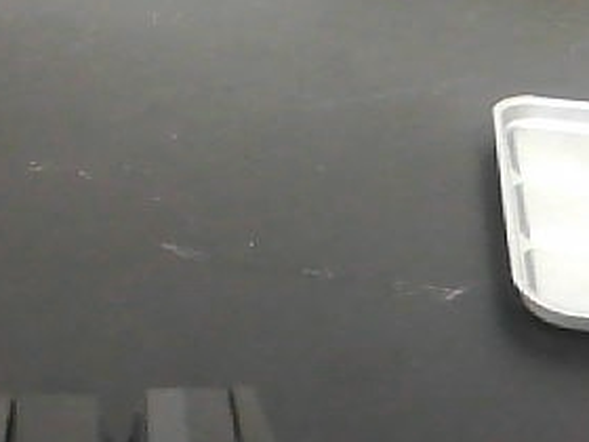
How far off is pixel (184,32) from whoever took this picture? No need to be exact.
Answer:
0.53 m from the camera.
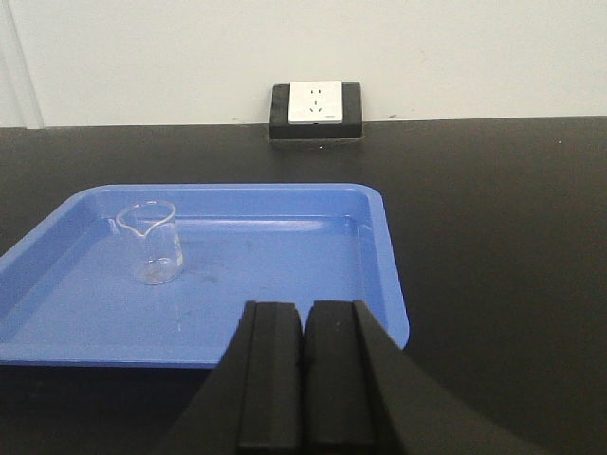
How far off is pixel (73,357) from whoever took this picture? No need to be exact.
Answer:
0.29 m from the camera.
